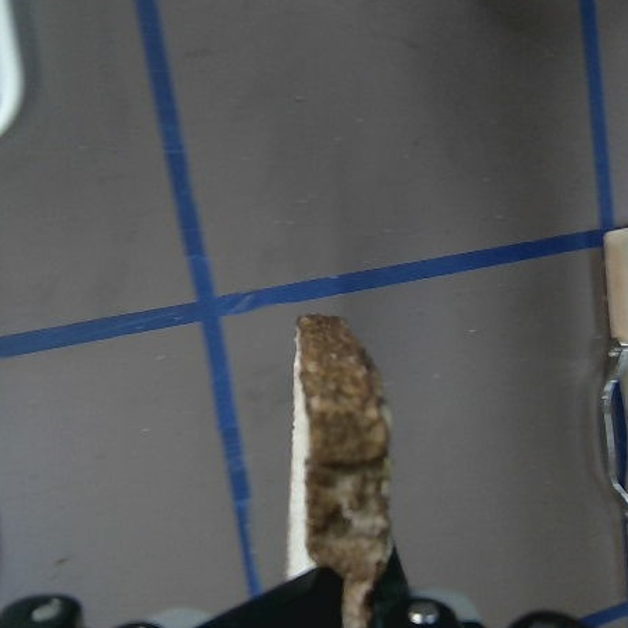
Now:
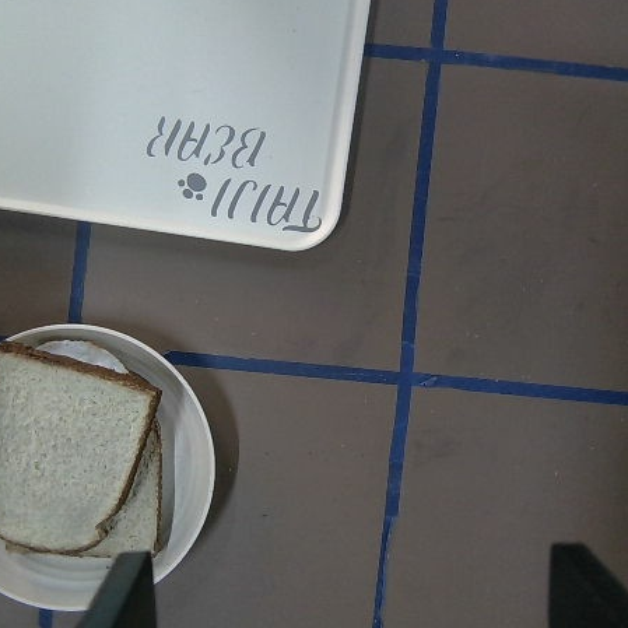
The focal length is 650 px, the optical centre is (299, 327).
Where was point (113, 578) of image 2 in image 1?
on the gripper
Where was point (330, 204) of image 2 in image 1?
[4, 64]
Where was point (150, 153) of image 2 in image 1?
out of view
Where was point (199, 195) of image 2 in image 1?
out of view
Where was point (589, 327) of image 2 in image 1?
[435, 172]
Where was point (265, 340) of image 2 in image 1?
out of view
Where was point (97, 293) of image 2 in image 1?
out of view
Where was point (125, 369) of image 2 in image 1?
out of view
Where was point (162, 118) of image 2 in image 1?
out of view
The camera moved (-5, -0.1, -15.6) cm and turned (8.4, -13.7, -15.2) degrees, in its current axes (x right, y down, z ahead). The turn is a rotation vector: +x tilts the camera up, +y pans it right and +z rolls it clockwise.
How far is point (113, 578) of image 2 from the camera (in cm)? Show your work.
Same point in image 1: it moves with the camera, so can't triangulate
Depth by eye ≈ 13.1 cm
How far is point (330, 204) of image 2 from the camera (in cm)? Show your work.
Same point in image 1: (4, 64)
Lens distortion: small
Without the rotation = (4, 64) rotated by (-8.4, 13.7, 15.2) degrees = (241, 141)
Shift in x = 241 − 330 = -89 px
Pixels from centre = 241 − 299 = -58 px
Depth = (focal length × move right − pixels from centre × move ahead) / shift = (650 × (-5) − (-58) × (-15.6)) / (-89) = (-3250 − 904.8) / (-89) = -4154.8 / (-89) = 46.7 cm
